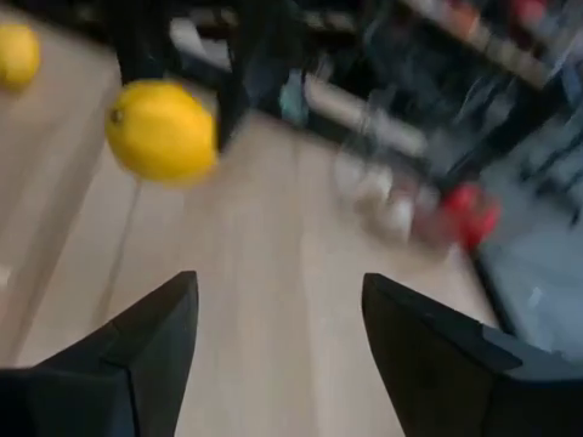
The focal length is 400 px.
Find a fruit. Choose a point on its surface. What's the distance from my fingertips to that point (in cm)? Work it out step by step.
Where the fingertips would meet: at (283, 286), depth ≈ 10.9 cm
Fruit: at (160, 134), depth ≈ 17.7 cm
Forward = object depth − fingertip depth = 17.7 − 10.9 = 6.8 cm
Right of the fingertips ≈ -4.8 cm
Down from the fingertips ≈ -5.7 cm
Straight-line distance = √(forward² + right² + down²) = √(6.8² + (-4.8)² + (-5.7)²) = 10.1 cm
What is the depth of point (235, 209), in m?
0.439
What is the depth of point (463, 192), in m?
0.559
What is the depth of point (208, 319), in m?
0.339
